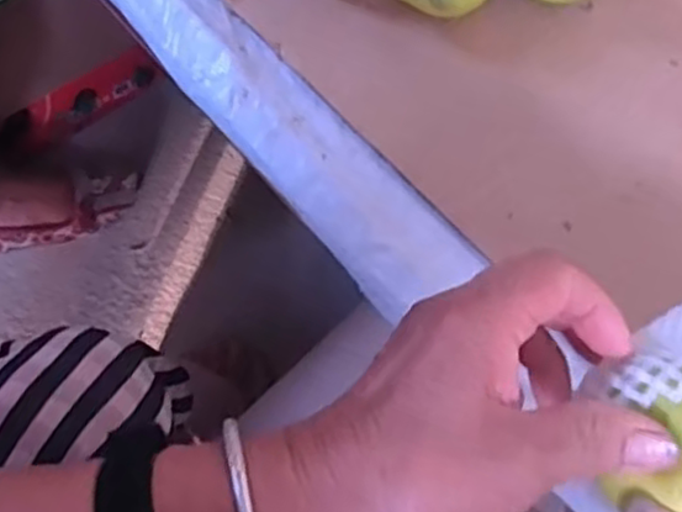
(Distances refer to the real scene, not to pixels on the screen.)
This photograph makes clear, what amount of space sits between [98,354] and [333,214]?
0.493 ft

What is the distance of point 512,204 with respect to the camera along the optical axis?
1.476ft

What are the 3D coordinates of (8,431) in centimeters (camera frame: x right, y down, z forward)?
(-13.5, 7.0, 32.0)

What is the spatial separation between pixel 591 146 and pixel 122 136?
2.044 ft

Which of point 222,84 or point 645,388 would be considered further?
point 222,84

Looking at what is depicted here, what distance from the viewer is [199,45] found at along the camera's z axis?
470 millimetres

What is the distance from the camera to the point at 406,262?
428mm

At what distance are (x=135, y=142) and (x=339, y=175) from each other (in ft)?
1.847

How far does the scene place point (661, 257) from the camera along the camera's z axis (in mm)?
446

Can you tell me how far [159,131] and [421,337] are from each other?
0.715m

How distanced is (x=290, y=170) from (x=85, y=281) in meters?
0.493

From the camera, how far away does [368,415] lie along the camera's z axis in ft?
0.921

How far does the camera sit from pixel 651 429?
291 mm

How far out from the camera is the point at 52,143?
0.907 meters

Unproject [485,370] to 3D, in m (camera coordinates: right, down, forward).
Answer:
(0.048, 0.037, 0.279)

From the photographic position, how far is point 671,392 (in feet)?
0.973

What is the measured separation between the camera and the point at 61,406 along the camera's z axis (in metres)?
0.328

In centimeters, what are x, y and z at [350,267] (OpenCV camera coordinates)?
(0.4, 0.5, 42.9)

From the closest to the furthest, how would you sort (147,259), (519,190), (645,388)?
(645,388) < (519,190) < (147,259)

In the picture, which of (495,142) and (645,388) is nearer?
(645,388)

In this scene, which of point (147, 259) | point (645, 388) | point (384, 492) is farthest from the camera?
point (147, 259)

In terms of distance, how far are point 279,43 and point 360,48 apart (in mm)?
51
